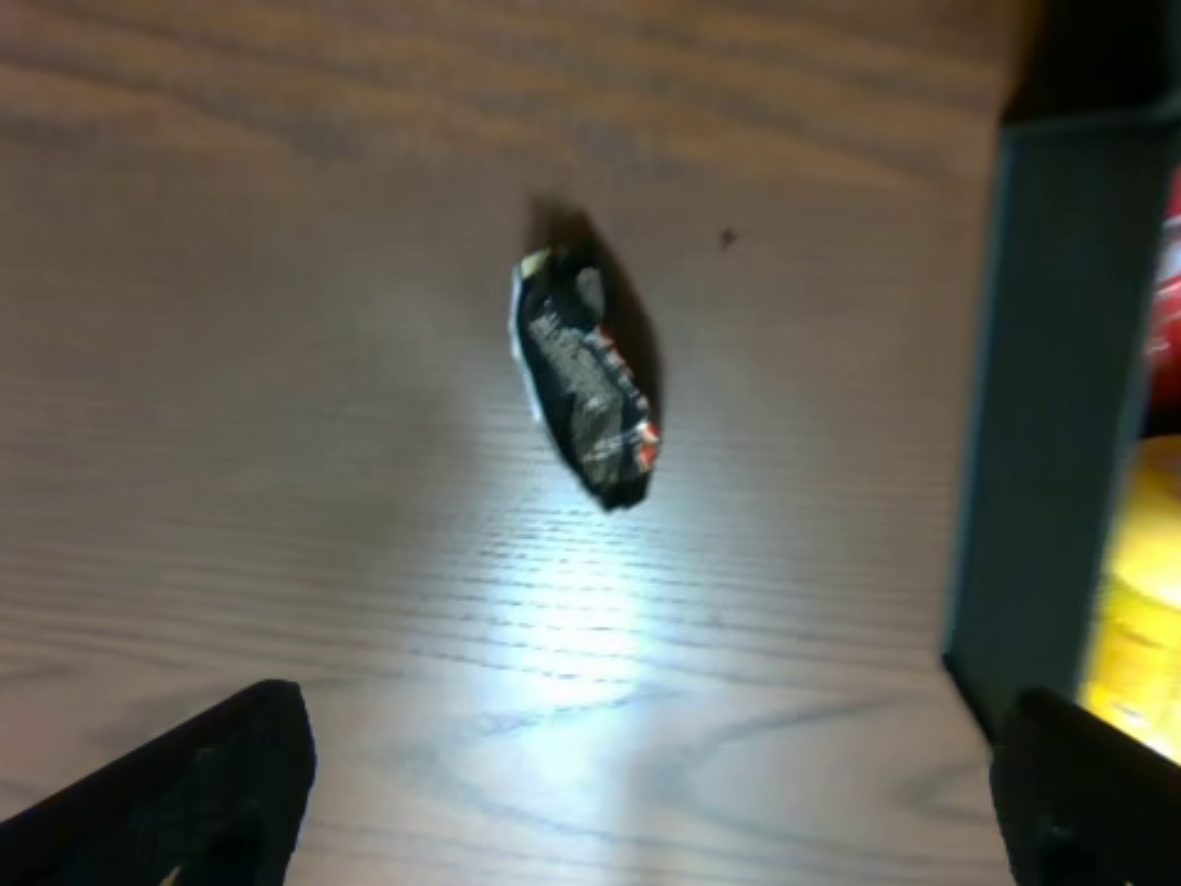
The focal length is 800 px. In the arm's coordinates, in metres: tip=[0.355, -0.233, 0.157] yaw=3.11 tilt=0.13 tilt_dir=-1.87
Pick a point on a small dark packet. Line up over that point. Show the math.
Small dark packet: at (586, 402)
Where the gripper would land: (625, 401)
Error right in the picture ≈ -0.012 m
Error up in the picture ≈ -0.001 m
Picture right, in the arm's axes = (cos(yaw), sin(yaw)) = (cos(3.11), sin(3.11)) = (-1.000, 0.032)
Picture up, in the arm's axes = (-sin(yaw), cos(yaw)) = (-0.032, -1.000)
Move = error right × picture right + error up × picture up = -0.012 × (-1.000, 0.032) + (-0.001) × (-0.032, -1.000) = (0.012, 0.001) m
New position = tip + move = (0.355, -0.233) + (0.012, 0.001) = (0.367, -0.232) m
Length of the move = √(0.012² + 0.001²) = 0.012 m
Lined up to begin with (within 0.02 m)? 0.012 < 0.02, so yes
